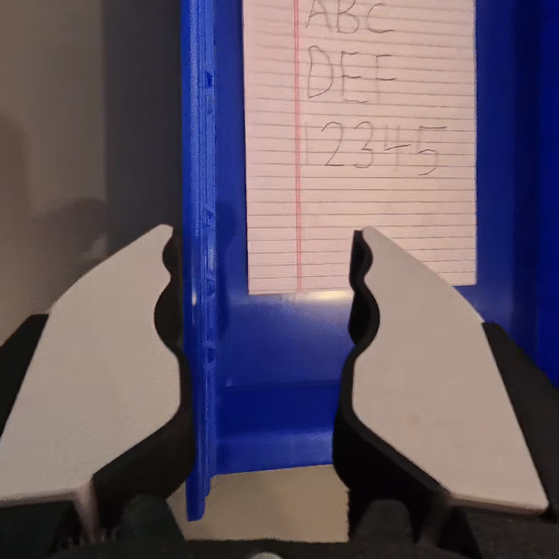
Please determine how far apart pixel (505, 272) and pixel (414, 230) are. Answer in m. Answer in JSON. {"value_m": 0.062}
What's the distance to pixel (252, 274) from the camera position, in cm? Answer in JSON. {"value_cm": 23.5}
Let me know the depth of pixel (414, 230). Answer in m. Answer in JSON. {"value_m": 0.248}
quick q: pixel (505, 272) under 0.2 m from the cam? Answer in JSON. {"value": false}
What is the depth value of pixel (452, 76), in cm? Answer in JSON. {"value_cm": 24.4}
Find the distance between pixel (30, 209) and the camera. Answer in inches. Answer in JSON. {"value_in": 8.4}
